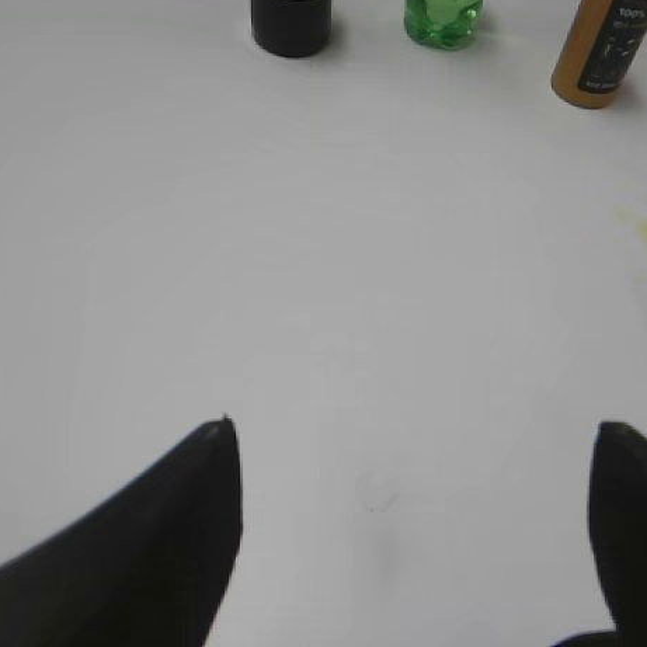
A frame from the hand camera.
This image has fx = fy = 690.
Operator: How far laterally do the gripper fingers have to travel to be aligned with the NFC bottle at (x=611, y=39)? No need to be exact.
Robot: 0.13 m right
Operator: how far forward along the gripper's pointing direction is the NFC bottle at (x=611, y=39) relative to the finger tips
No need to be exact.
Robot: about 0.38 m
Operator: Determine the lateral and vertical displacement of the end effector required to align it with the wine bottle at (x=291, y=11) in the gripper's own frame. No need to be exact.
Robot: 0.08 m left, then 0.08 m up
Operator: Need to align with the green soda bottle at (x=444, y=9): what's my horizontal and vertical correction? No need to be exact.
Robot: 0.02 m right, then 0.09 m up
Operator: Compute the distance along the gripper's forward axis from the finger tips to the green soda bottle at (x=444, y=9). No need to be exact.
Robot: about 0.44 m
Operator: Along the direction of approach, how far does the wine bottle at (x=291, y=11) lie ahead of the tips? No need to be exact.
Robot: about 0.41 m
